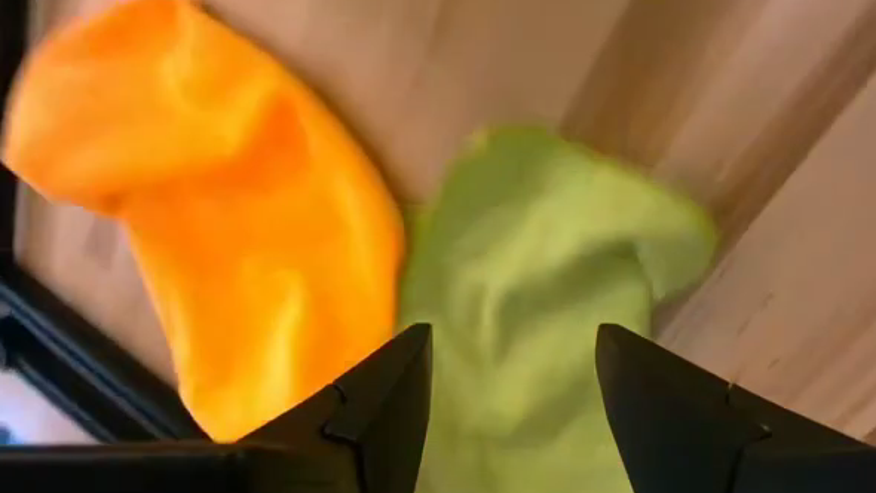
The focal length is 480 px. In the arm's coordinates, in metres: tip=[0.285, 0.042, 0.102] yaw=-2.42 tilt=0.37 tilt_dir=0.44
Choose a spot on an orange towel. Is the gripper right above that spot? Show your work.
Orange towel: at (223, 216)
Going straight down, the gripper lands at: (589, 252)
Error right in the picture ≈ -0.202 m
Error up in the picture ≈ 0.006 m
Picture right, in the arm's axes = (cos(yaw), sin(yaw)) = (cos(-2.42), sin(-2.42)) = (-0.751, -0.661)
Picture up, in the arm's axes = (-sin(yaw), cos(yaw)) = (0.661, -0.751)
Move = error right × picture right + error up × picture up = -0.202 × (-0.751, -0.661) + 0.006 × (0.661, -0.751) = (0.156, 0.129) m
Goal = tip + move = (0.285, 0.042) + (0.156, 0.129) = (0.441, 0.171) m
Length of the move = √(0.156² + 0.129²) = 0.202 m
Lined up (within 0.02 m)? 0.202 ≥ 0.02, so no
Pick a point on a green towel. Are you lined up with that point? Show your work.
Green towel: at (536, 275)
Going straight down, the gripper lands at: (589, 252)
Error right in the picture ≈ -0.022 m
Error up in the picture ≈ -0.013 m
Picture right, in the arm's axes = (cos(yaw), sin(yaw)) = (cos(-2.42), sin(-2.42)) = (-0.751, -0.661)
Picture up, in the arm's axes = (-sin(yaw), cos(yaw)) = (0.661, -0.751)
Move = error right × picture right + error up × picture up = -0.022 × (-0.751, -0.661) + (-0.013) × (0.661, -0.751) = (0.008, 0.024) m
Goal = tip + move = (0.285, 0.042) + (0.008, 0.024) = (0.293, 0.066) m
Length of the move = √(0.008² + 0.024²) = 0.025 m
Lined up (within 0.02 m)? 0.025 ≥ 0.02, so no
